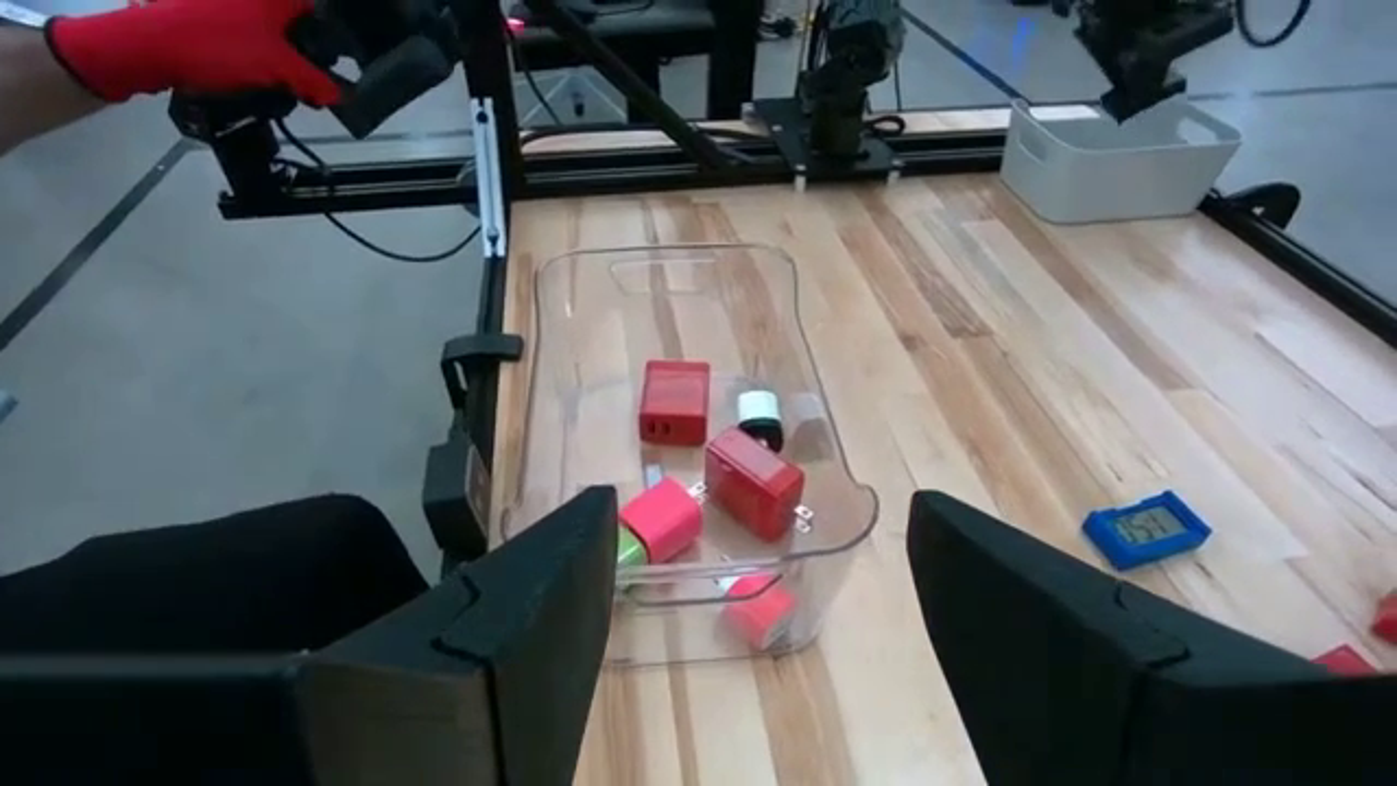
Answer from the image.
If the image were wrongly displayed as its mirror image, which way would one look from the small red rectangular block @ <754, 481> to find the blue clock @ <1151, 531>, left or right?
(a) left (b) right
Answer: (a)
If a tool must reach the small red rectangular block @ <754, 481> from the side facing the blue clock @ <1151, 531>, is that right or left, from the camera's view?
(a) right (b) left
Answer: (a)
